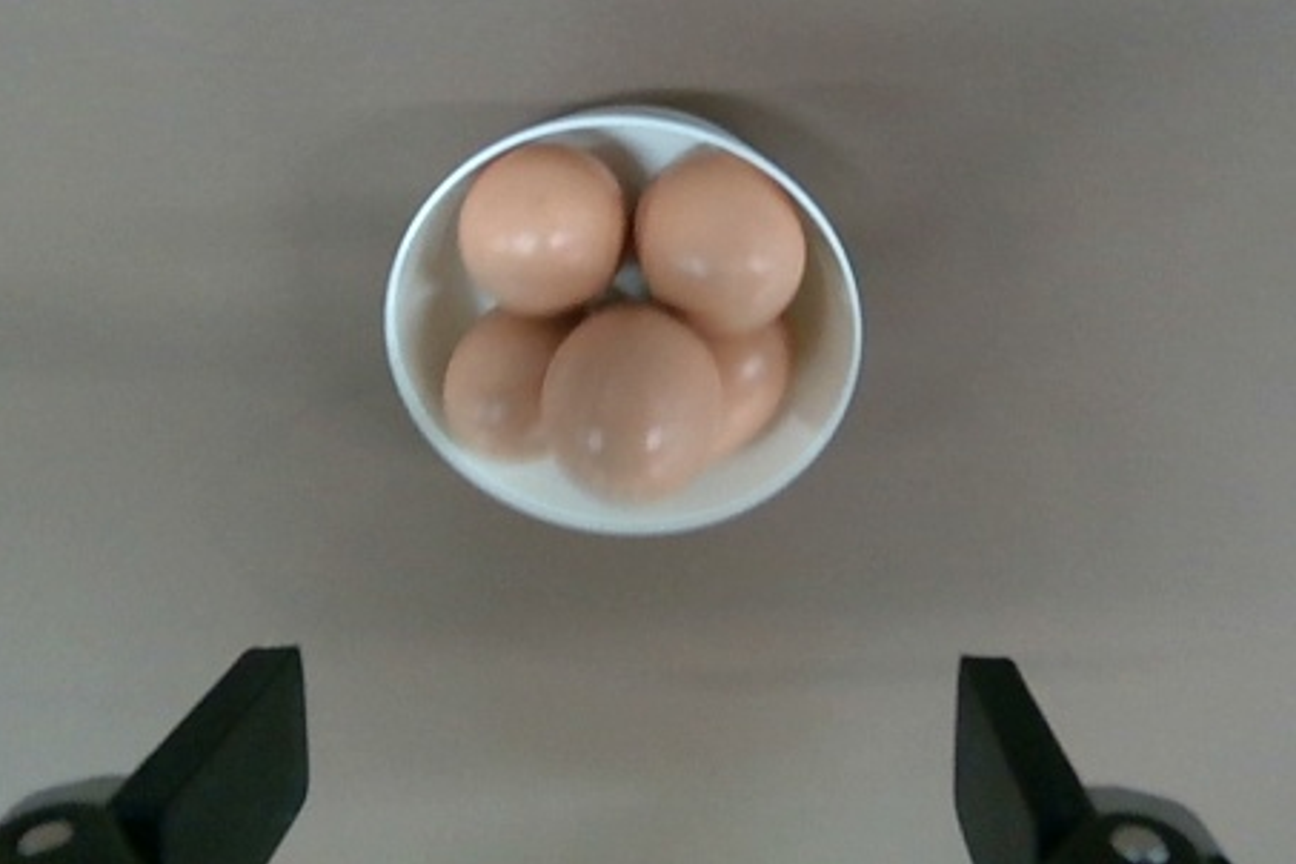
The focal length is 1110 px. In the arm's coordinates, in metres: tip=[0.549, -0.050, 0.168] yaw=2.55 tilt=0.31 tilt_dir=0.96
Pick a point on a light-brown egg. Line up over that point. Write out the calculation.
Light-brown egg: at (722, 250)
Spot straight below the gripper: (665, 330)
Gap right in the picture ≈ 0.014 m
Gap up in the picture ≈ 0.019 m
Picture right, in the arm's axes = (cos(yaw), sin(yaw)) = (cos(2.55), sin(2.55)) = (-0.830, 0.558)
Picture up, in the arm's axes = (-sin(yaw), cos(yaw)) = (-0.558, -0.830)
Move = gap right × picture right + gap up × picture up = 0.014 × (-0.830, 0.558) + 0.019 × (-0.558, -0.830) = (-0.022, -0.008) m
New position = tip + move = (0.549, -0.050) + (-0.022, -0.008) = (0.527, -0.058) m
Length of the move = √((-0.022)² + (-0.008)²) = 0.023 m
Lined up before moving (within 0.02 m)? 0.023 ≥ 0.02, so no
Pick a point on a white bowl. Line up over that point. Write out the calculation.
White bowl: at (430, 307)
Spot straight below the gripper: (665, 330)
Gap right in the picture ≈ -0.062 m
Gap up in the picture ≈ -0.006 m, ignoring height (the point only appears above the landing spot because of the viewpoint)
Picture right, in the arm's axes = (cos(yaw), sin(yaw)) = (cos(2.55), sin(2.55)) = (-0.830, 0.558)
Picture up, in the arm's axes = (-sin(yaw), cos(yaw)) = (-0.558, -0.830)
Move = gap right × picture right + gap up × picture up = -0.062 × (-0.830, 0.558) + (-0.006) × (-0.558, -0.830) = (0.055, -0.030) m
New position = tip + move = (0.549, -0.050) + (0.055, -0.030) = (0.604, -0.080) m
Length of the move = √(0.055² + (-0.030)²) = 0.063 m
Lined up before moving (within 0.02 m)? 0.063 ≥ 0.02, so no
